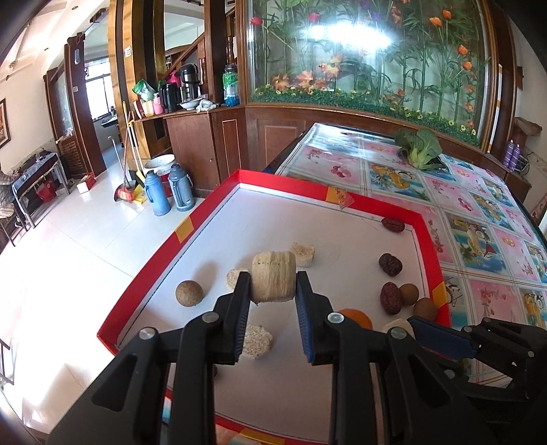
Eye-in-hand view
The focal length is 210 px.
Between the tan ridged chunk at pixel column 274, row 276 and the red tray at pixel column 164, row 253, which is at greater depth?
The red tray.
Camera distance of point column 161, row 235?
136.2 centimeters.
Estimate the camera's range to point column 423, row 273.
18.1 centimeters.
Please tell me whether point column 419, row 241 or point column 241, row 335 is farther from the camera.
Point column 419, row 241.
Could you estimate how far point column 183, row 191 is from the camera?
148.3 centimeters.
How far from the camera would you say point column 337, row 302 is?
16.4 centimeters.
